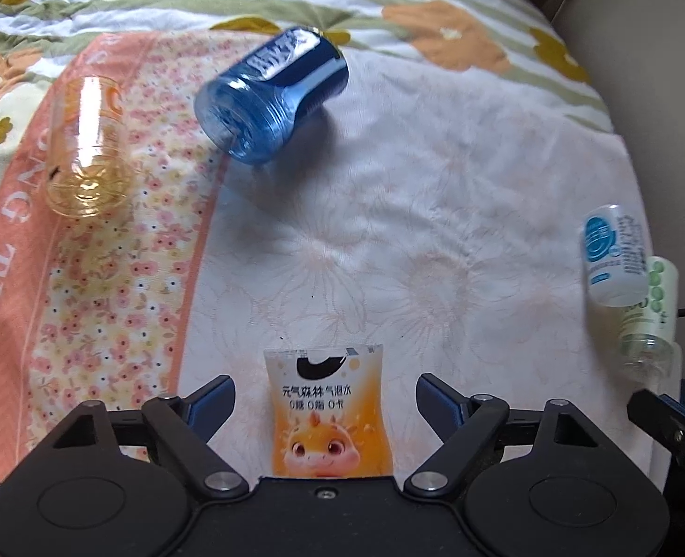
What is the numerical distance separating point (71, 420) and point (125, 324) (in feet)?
0.392

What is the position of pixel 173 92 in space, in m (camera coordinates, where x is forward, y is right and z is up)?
(0.219, -0.127, 0.146)

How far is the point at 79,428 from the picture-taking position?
0.231 feet

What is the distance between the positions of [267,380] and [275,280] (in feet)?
0.190

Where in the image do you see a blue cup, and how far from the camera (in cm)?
(271, 95), 16.8 cm

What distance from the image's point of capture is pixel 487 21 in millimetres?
626

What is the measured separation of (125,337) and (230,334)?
66 mm

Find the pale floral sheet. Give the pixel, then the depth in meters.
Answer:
(427, 238), 0.228 meters

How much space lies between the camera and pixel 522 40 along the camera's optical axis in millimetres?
641

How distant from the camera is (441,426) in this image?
0.394ft

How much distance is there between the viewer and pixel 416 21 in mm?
561

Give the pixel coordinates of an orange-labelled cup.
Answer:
(329, 416)

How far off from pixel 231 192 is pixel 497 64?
66.5 centimetres

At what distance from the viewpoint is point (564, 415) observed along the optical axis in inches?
3.21

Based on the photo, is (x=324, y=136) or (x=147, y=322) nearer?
(x=147, y=322)

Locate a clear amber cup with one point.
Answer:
(86, 149)

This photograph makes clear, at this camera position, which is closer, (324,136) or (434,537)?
(434,537)

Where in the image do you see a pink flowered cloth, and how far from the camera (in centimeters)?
(100, 280), 17.8 centimeters

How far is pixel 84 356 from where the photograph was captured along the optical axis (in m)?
0.165

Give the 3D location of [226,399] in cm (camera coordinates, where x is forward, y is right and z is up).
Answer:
(12.7, -4.6, -4.8)

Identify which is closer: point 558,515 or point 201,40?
point 558,515

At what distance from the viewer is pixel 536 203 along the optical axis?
26.2 cm
